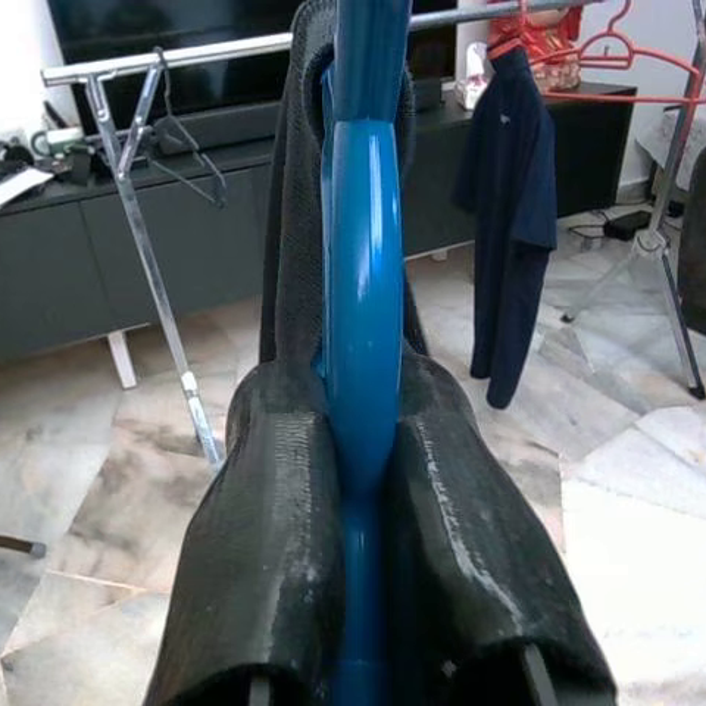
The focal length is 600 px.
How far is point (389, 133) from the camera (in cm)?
7.7
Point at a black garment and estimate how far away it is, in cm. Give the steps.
Position in the image: (509, 177)
Opposite edges: (505, 55), (505, 406)
Span in pixels = 406 − 55 = 351 px
True span ≈ 60.6 cm
Depth = focal length × true span / span in pixels = 600 × 60.6 / 351 = 103.6 cm
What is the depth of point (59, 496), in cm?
115.2
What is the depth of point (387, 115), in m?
0.077
